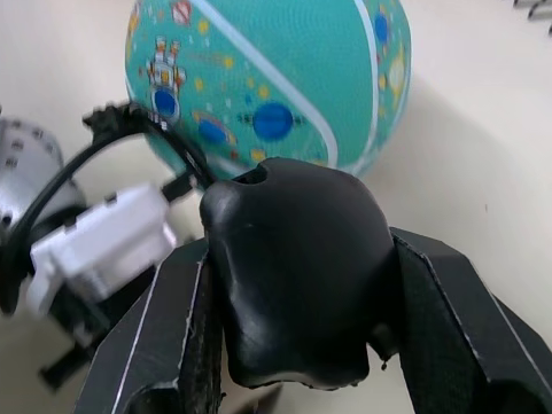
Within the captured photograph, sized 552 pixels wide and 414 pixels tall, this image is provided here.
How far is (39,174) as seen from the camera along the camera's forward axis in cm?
23.4

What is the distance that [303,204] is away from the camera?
84 mm

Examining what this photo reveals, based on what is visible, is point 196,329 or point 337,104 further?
point 337,104

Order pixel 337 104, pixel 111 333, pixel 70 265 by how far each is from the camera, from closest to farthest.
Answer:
pixel 111 333 → pixel 70 265 → pixel 337 104

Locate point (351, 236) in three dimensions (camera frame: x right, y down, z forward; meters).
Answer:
(0.014, 0.006, 0.084)

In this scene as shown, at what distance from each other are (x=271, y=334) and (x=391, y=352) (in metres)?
0.03

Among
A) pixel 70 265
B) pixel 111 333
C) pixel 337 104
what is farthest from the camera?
pixel 337 104

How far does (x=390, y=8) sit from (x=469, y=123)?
0.551ft

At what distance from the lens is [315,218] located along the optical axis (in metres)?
0.08

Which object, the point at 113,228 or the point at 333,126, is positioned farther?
the point at 333,126

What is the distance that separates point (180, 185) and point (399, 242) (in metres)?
0.15

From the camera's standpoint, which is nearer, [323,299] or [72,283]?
[323,299]

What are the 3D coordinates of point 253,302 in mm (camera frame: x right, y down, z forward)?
(-4, 16, 76)

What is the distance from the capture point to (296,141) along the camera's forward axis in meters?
0.23

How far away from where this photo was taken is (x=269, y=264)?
3.08 inches

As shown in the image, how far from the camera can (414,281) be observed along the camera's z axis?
7.8 centimetres

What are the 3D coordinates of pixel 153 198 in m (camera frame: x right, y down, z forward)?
(-0.054, -0.004, 0.195)

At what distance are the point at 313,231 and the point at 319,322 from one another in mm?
16

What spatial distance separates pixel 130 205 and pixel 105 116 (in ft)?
0.21

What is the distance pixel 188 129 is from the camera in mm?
234

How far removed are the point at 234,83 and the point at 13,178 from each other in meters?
0.13

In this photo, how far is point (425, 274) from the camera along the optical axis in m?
0.07

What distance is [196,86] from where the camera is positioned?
8.70 inches
